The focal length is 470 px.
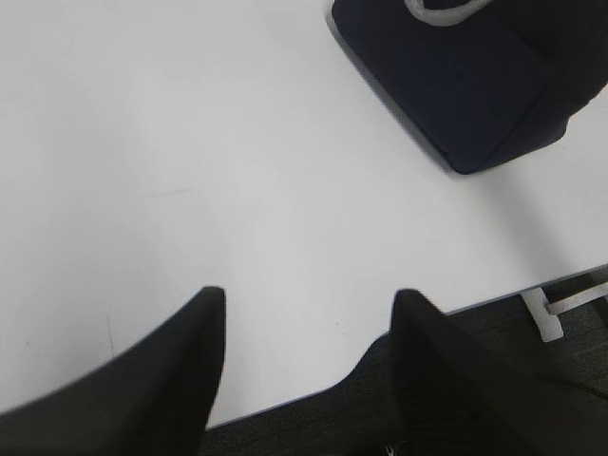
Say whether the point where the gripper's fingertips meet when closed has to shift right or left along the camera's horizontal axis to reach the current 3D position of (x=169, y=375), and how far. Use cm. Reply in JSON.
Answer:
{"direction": "left", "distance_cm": 2.4}

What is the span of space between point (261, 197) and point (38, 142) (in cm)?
20.1

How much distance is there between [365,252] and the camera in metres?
0.394

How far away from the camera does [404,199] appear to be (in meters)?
0.423

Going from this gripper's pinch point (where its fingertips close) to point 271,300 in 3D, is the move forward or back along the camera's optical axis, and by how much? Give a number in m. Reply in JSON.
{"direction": "forward", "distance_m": 0.246}

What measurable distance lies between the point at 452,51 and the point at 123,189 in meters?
0.302

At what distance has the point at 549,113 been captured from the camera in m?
0.366

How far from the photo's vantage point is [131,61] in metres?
0.469

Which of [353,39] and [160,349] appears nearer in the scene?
[160,349]

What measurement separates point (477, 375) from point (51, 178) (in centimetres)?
40.4

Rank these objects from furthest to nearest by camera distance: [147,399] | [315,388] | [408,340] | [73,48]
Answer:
1. [73,48]
2. [315,388]
3. [408,340]
4. [147,399]

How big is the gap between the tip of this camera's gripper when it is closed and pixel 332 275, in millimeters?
262

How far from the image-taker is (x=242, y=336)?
350mm

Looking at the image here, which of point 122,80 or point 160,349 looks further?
point 122,80

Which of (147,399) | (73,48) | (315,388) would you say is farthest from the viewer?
(73,48)

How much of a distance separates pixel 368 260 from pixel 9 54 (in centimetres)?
39.6

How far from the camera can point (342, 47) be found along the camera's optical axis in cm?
50.6

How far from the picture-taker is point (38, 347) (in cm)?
33.3

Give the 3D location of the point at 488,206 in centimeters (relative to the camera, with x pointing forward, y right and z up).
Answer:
(42.6, 16.8, 0.5)

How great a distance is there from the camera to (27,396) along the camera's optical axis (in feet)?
1.040

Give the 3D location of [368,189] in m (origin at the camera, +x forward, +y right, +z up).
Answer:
(0.424, 0.058, 0.021)

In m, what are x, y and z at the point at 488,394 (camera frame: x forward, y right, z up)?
(0.072, 0.028, -0.028)

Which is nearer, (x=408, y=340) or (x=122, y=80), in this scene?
(x=408, y=340)

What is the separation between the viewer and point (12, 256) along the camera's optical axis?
0.361 m

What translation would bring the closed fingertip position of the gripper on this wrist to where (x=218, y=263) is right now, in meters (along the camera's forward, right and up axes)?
(0.256, -0.072, -0.006)

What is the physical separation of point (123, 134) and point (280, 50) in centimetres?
18.4
